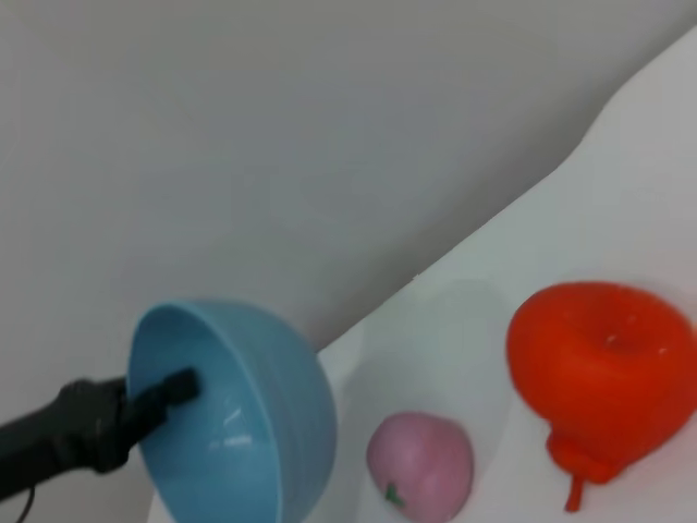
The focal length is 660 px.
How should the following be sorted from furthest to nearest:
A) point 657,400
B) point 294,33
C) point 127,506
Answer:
1. point 127,506
2. point 294,33
3. point 657,400

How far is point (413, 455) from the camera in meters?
0.367

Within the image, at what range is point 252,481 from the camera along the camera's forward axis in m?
0.438

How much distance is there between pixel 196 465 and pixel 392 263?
0.223m

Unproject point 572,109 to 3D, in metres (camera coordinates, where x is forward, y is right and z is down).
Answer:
(0.430, 0.140, -0.099)

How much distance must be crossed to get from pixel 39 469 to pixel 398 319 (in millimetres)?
267

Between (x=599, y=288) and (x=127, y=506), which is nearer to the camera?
(x=599, y=288)

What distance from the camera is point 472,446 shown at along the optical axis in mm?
389

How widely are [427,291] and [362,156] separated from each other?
0.376 ft

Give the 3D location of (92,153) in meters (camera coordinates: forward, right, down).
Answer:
(0.470, -0.186, -0.078)

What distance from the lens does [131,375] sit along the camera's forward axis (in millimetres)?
425

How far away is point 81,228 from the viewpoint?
535 millimetres

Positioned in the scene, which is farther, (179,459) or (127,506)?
(127,506)

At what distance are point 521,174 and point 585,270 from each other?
0.129 meters

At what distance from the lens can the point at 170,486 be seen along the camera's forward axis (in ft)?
1.437

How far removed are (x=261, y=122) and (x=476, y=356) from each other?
8.17 inches

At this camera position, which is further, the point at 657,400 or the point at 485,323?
the point at 485,323

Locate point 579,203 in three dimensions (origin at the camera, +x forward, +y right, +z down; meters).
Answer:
(0.392, 0.132, -0.035)

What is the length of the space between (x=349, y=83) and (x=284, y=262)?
0.190 m

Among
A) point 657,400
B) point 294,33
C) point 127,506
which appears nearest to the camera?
point 657,400

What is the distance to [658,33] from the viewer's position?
0.387 metres

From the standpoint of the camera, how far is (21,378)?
72.7 centimetres

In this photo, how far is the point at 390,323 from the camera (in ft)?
1.733
